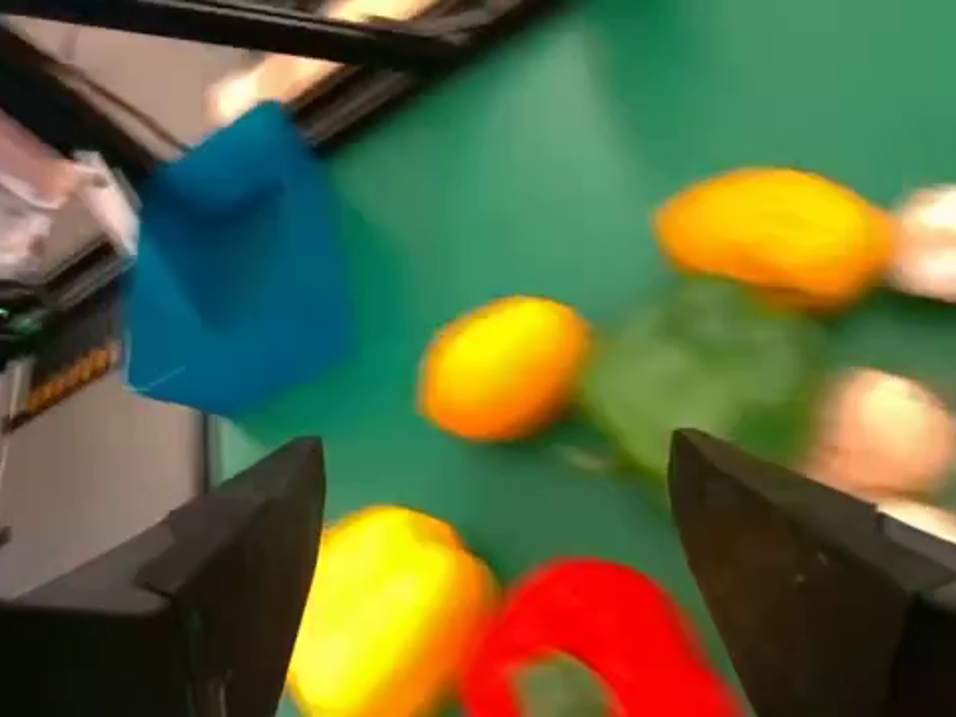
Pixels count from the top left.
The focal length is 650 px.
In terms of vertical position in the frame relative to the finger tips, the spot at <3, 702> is further down.
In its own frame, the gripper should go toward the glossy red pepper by 3.8 cm right and 8.1 cm down.
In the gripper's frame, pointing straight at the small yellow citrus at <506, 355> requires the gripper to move down.
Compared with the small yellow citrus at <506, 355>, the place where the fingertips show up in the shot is lower.
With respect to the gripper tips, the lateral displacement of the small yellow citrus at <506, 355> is 2.4 cm right.
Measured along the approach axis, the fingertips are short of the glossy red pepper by 5.5 cm.
